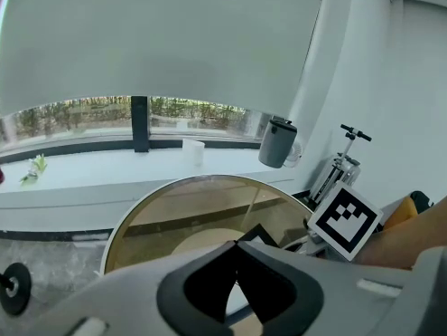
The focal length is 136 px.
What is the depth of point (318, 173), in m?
1.229
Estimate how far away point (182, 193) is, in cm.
43.8
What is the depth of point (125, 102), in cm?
57.3
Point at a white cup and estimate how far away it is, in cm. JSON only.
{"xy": [192, 149], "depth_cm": 62.1}
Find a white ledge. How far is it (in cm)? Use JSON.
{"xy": [110, 178], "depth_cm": 44.1}
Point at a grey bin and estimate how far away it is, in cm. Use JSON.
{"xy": [276, 141], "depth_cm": 78.8}
